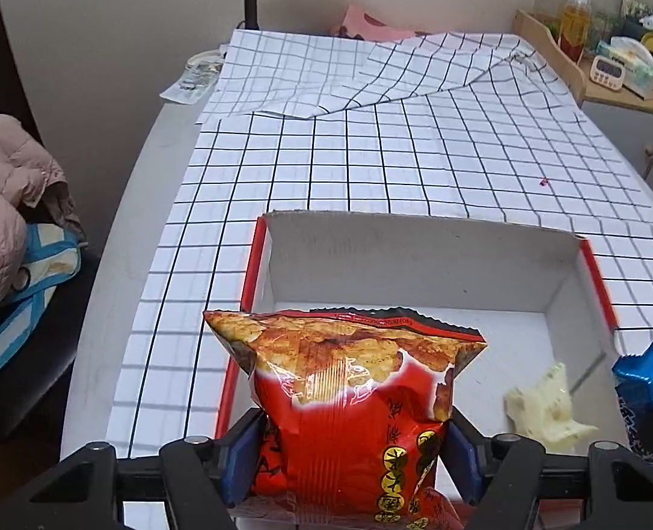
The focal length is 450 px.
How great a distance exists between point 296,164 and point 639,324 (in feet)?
1.547

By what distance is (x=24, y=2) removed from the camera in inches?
30.22

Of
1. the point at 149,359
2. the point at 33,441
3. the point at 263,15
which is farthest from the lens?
the point at 263,15

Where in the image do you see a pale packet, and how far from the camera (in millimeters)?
[546, 408], 303 millimeters

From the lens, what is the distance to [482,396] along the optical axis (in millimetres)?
364

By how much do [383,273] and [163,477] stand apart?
0.333 m

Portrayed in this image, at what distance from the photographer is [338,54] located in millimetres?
820

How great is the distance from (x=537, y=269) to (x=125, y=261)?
0.430m

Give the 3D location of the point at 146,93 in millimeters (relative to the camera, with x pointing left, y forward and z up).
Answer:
(454, 1016, 439)

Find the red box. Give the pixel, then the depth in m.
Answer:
[594, 285], 0.320 m

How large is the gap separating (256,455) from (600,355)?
0.300 metres

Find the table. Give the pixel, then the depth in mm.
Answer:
(417, 150), 623 mm

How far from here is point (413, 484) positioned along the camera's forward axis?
117mm

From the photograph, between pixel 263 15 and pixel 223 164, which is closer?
pixel 223 164

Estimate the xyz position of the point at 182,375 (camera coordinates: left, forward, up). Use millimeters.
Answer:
(130, 380, -96)

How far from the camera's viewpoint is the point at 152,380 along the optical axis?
37.6 cm

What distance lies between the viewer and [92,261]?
0.901 meters

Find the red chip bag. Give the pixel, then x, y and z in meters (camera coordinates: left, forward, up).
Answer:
[351, 408], at (-0.007, 0.120, -0.040)

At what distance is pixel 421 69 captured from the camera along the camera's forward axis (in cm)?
80.2

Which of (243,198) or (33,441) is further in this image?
(33,441)

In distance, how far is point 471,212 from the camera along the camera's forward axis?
1.741ft
